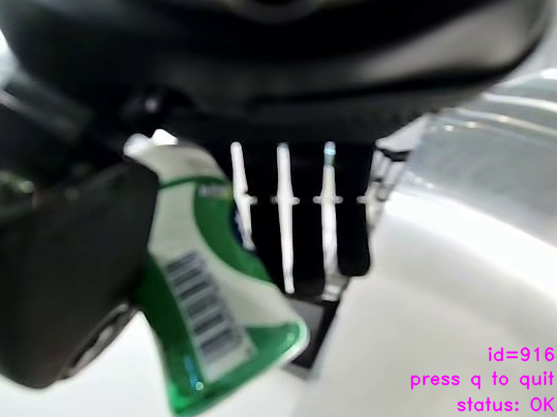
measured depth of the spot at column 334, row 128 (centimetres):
7.1
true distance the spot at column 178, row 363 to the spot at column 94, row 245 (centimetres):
3.4
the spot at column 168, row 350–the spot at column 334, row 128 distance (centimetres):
6.5
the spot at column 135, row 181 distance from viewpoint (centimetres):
6.6
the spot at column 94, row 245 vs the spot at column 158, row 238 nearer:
spot at column 94, row 245
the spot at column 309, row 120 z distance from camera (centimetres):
6.8
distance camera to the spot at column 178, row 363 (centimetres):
7.4
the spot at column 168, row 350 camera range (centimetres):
7.5
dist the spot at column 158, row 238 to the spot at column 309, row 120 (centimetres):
4.9
